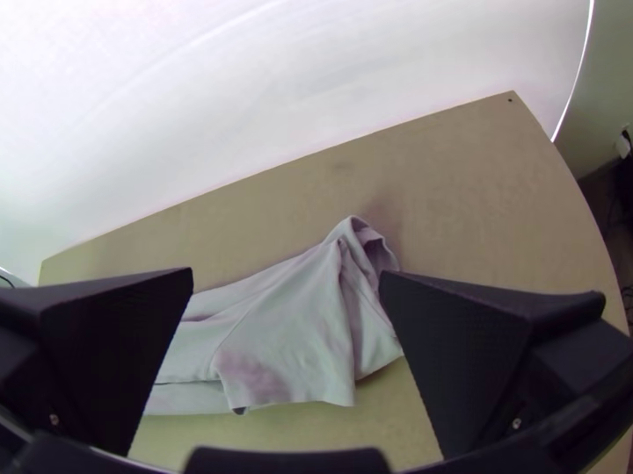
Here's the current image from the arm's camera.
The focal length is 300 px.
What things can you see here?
A piece of cloth, a tabletop, two gripper fingers and a pale backdrop.
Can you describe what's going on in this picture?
A crumpled, partly folded piece of fabric lies on a flat surface, seen from above. Two dark gripper fingers reach in from the bottom on either side of it. A pale, smooth backdrop rises behind the surface.
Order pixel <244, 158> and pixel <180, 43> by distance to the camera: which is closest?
pixel <180, 43>
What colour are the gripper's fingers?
Black.
